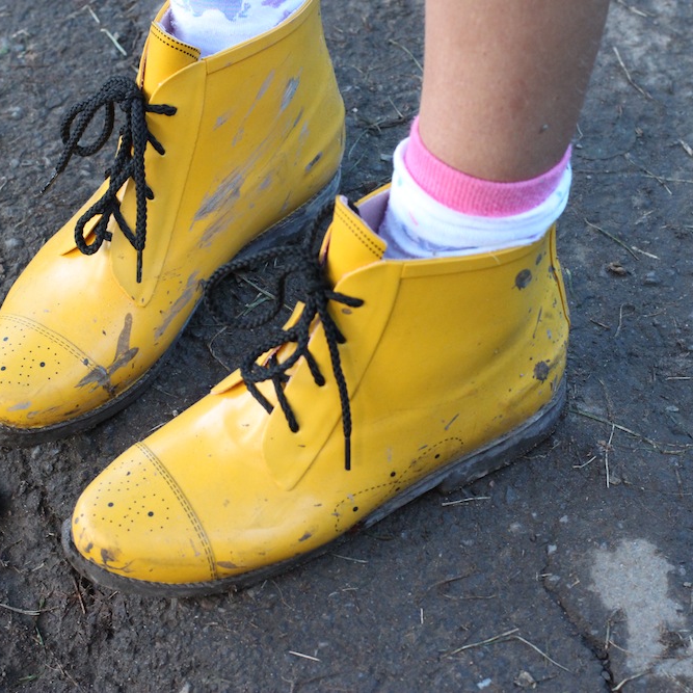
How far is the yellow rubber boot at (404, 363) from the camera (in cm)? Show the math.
Opposite edges: (72, 563), (553, 227)
Physical size: about 28.0 cm
Size in the image = sqrt((553 - 72)^2 + (563 - 227)^2) = 587 px
Focal length: about 1820 px
Distance from the camera = focal length * physical size / size in the image = 1820 * 28.0 / 587 = 86.8 cm
